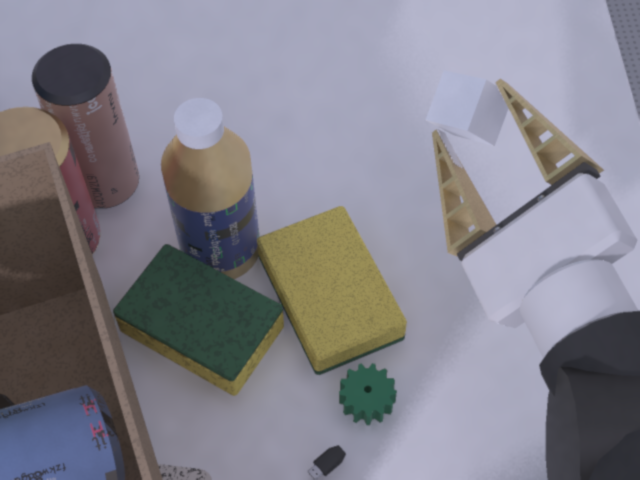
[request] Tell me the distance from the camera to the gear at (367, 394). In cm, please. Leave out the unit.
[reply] 73.7
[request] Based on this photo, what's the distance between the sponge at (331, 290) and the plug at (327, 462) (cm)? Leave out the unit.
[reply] 11.9
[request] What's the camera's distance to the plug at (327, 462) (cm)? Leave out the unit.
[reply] 72.4
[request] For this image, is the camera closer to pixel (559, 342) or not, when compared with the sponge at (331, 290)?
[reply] Yes.
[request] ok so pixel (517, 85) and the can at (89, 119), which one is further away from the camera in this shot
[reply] pixel (517, 85)
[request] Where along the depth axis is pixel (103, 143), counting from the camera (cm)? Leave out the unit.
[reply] 76.7
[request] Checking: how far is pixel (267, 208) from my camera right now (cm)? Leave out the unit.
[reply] 83.4
